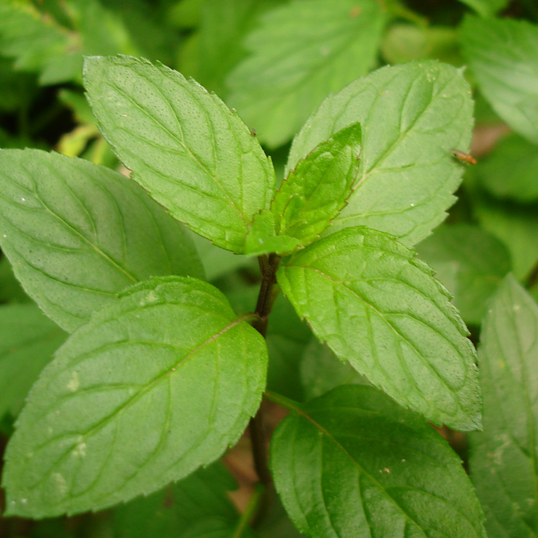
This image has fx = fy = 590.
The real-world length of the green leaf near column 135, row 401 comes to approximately 5cm.
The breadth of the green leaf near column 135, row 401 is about 3cm.
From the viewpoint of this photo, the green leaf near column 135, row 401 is 10cm away.
